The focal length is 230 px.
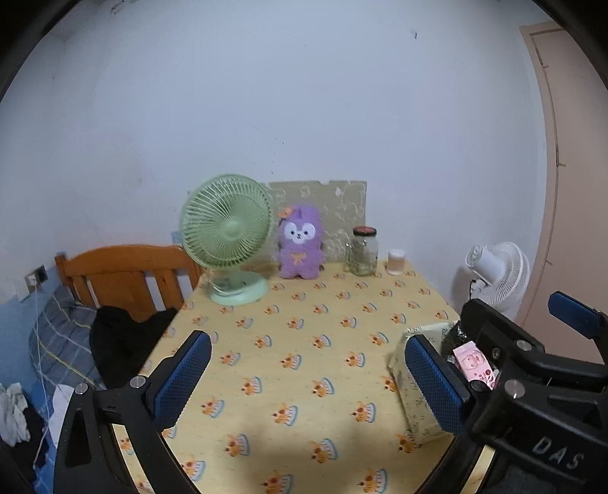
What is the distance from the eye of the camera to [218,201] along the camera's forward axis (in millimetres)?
440

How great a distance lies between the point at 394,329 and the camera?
464 mm

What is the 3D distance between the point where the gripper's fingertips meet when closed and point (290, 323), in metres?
0.385

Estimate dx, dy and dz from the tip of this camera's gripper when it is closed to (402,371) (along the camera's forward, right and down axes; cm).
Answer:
(16.8, 14.0, 11.9)

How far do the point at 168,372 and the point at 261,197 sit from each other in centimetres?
46.5

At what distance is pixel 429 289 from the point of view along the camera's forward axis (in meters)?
0.603

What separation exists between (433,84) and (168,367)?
98.6 cm

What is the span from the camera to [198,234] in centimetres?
44.2

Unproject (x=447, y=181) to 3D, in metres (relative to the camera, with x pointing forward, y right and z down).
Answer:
(0.706, 0.515, -0.312)

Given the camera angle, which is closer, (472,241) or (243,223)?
(243,223)

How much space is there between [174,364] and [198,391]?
0.326 m

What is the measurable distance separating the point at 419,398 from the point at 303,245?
516 millimetres

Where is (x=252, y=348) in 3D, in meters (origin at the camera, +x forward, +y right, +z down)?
(0.430, -0.106, 0.161)

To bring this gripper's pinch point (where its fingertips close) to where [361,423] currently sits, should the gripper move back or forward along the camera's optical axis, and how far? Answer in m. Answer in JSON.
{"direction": "forward", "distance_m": 0.142}

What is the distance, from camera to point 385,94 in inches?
22.98

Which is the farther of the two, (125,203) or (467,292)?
(467,292)

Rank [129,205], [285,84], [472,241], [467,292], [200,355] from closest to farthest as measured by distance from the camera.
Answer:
[200,355] → [285,84] → [129,205] → [472,241] → [467,292]

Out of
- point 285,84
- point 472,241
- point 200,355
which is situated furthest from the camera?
point 472,241

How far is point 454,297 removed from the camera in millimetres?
903

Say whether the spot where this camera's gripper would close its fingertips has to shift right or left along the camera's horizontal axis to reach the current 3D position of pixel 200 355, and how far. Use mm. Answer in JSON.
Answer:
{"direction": "left", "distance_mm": 49}

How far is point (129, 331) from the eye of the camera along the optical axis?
680mm

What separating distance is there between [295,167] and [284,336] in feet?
1.630

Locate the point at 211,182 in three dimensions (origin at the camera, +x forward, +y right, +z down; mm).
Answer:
(417, -190, -167)

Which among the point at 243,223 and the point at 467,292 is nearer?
the point at 243,223

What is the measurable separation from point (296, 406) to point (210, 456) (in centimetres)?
15.4

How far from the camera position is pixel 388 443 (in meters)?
0.234

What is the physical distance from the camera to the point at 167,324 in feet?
2.619
